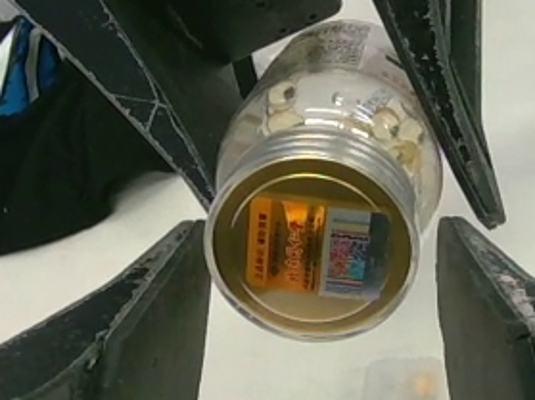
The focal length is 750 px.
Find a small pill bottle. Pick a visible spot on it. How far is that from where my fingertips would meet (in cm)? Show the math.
Where the fingertips would meet: pixel (321, 233), depth ~ 14.9 cm
Small pill bottle: pixel (328, 177), depth ~ 13.1 cm
Forward = object depth - fingertip depth = 13.1 - 14.9 = -1.8 cm
Right of the fingertips ~ 0.2 cm
Down from the fingertips ~ -1.2 cm
Total distance = sqrt(forward**2 + right**2 + down**2) = sqrt((-1.8)**2 + 0.2**2 + (-1.2)**2) = 2.2 cm
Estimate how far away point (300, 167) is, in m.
0.13
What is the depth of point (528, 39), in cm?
51.6
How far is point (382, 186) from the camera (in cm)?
13.1
